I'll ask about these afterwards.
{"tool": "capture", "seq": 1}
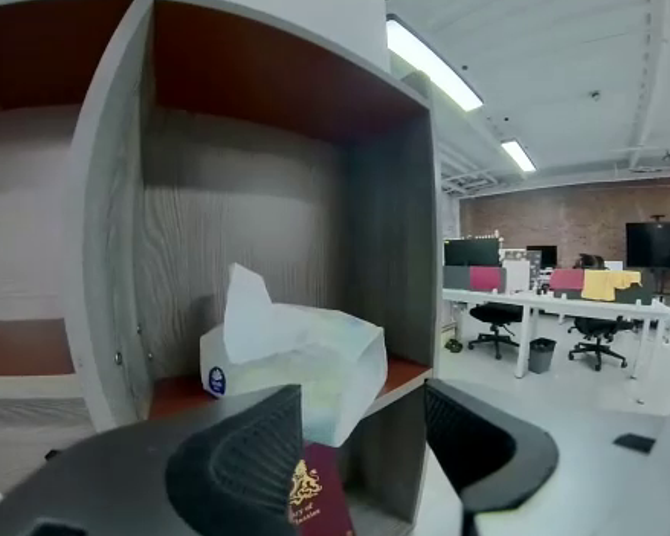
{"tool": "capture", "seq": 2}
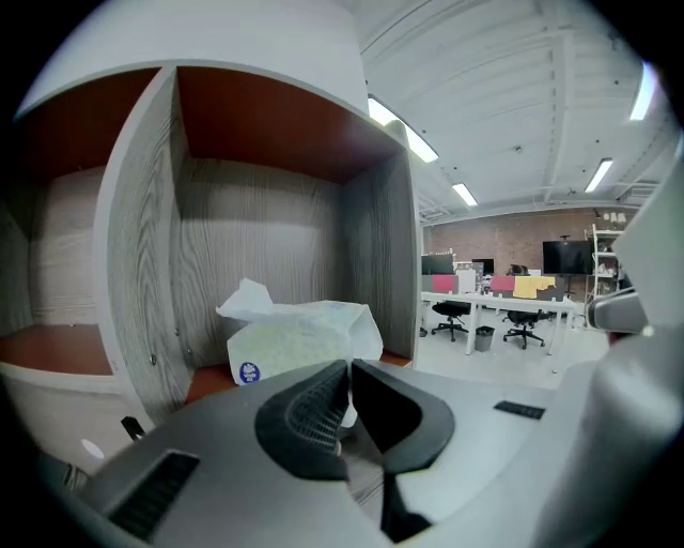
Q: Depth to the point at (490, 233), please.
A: Roughly 319.3 centimeters
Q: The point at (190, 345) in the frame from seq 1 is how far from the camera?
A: Roughly 20.2 centimeters
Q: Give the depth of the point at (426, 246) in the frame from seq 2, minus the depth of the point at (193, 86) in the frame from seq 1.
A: 435.8 centimeters
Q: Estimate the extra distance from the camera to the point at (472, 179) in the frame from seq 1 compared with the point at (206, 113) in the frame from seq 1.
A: Roughly 368.9 centimeters
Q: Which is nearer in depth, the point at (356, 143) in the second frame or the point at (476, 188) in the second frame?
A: The point at (356, 143) in the second frame
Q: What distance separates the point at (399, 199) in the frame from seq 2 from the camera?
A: Roughly 18.1 centimeters
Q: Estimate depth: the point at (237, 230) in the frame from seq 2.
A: Roughly 17.3 centimeters
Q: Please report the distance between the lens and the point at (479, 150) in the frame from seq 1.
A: Roughly 284.6 centimeters
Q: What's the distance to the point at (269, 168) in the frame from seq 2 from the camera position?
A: Roughly 18.9 centimeters
